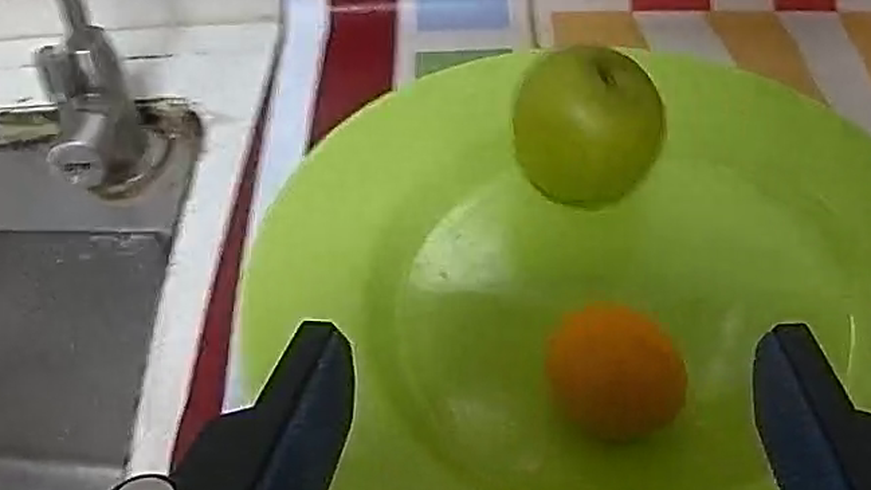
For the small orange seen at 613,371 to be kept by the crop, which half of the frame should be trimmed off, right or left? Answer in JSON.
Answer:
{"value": "left"}
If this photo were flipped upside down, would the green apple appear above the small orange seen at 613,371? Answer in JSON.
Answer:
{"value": "no"}
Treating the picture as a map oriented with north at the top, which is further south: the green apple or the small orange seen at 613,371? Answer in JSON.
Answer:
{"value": "the small orange"}
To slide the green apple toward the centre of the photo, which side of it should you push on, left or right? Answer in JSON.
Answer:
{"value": "right"}
